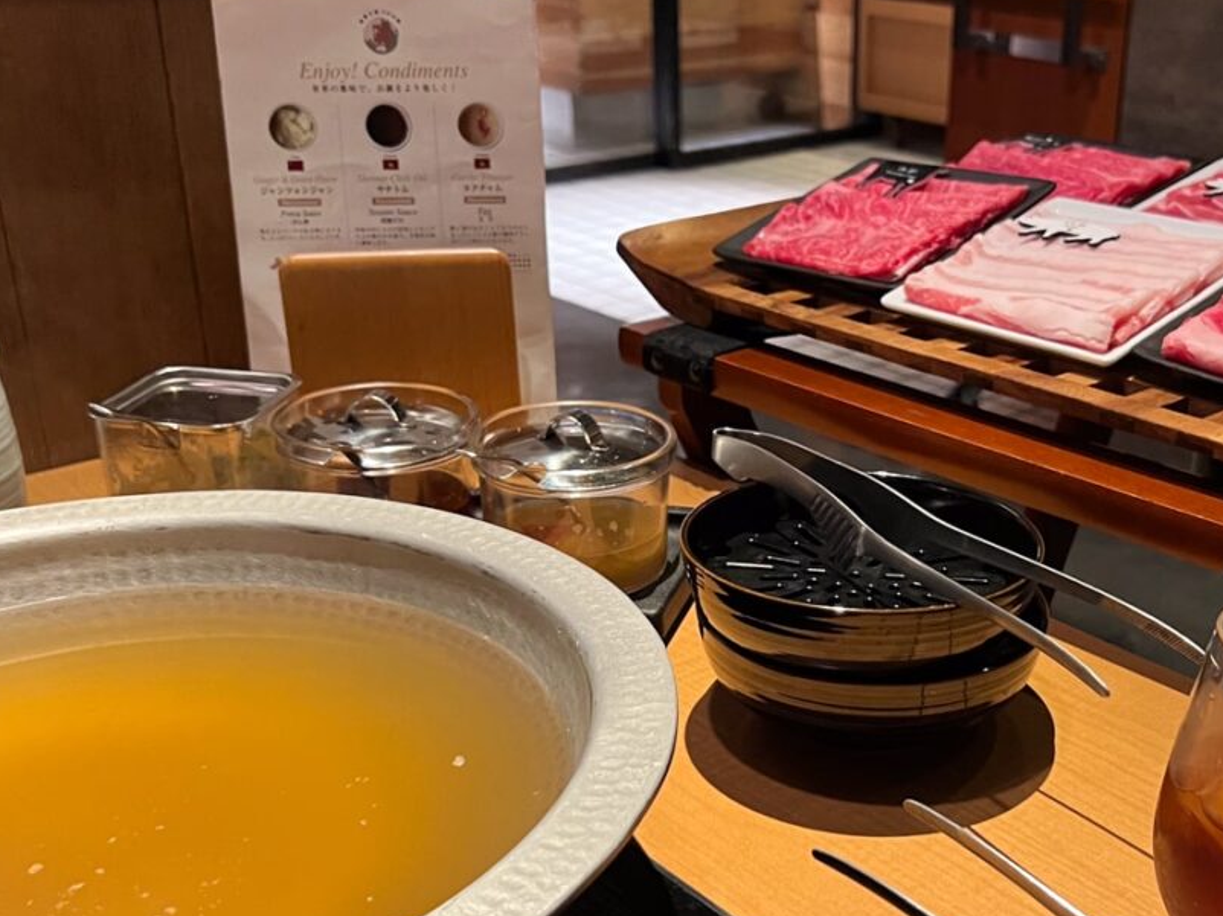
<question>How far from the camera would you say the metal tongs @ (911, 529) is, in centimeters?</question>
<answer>roughly 77.7 centimeters</answer>
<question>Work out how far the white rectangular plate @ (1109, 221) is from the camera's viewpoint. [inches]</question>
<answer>roughly 44.1 inches</answer>
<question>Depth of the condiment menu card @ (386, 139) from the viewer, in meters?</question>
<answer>roughly 0.908 meters</answer>
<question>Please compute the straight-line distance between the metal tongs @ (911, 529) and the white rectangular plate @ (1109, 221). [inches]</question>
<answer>roughly 15.9 inches</answer>
